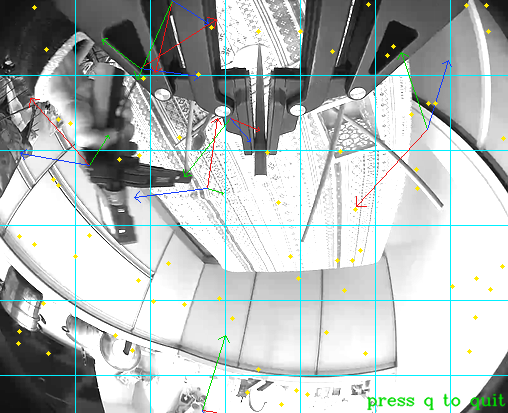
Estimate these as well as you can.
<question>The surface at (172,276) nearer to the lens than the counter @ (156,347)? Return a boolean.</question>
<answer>false</answer>
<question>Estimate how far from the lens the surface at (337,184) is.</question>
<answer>38.4 cm</answer>
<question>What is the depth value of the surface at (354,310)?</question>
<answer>79.3 cm</answer>
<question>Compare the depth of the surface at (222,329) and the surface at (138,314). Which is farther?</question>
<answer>the surface at (222,329)</answer>
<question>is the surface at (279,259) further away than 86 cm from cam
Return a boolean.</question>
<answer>false</answer>
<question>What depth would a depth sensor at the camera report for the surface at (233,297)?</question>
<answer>106.3 cm</answer>
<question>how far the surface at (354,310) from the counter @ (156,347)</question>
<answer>105.9 cm</answer>
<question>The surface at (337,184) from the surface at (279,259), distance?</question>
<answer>35.4 cm</answer>
